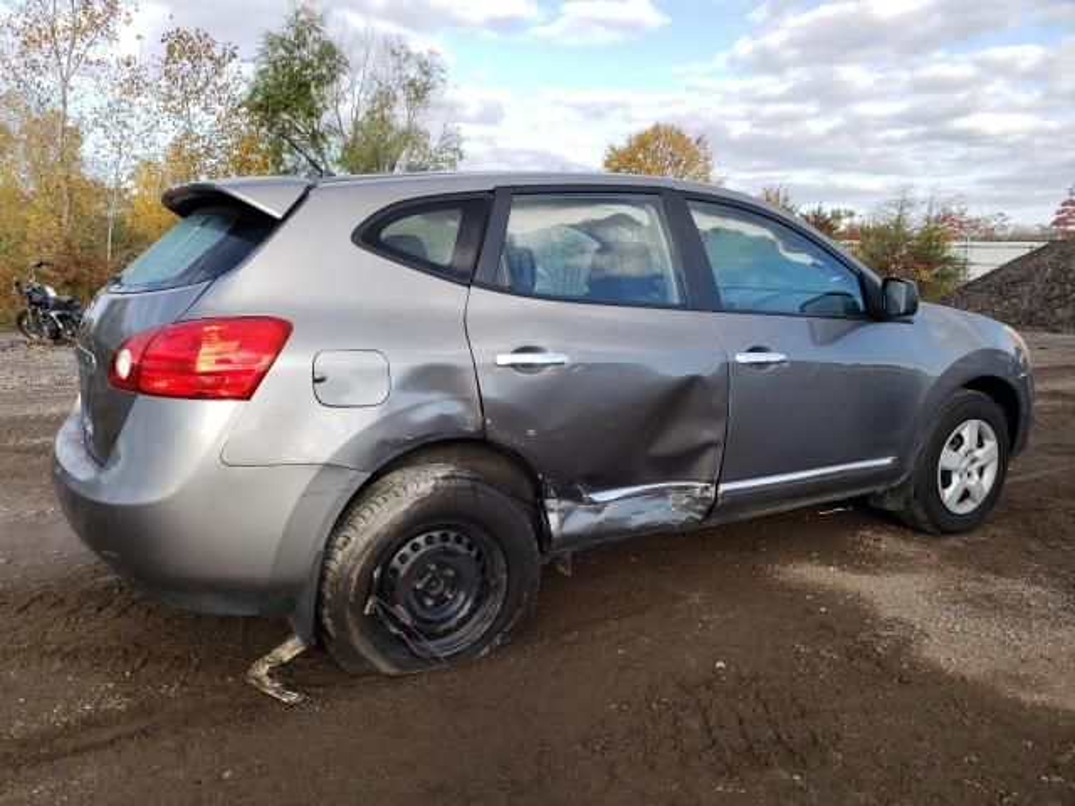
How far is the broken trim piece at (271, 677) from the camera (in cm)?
297.6
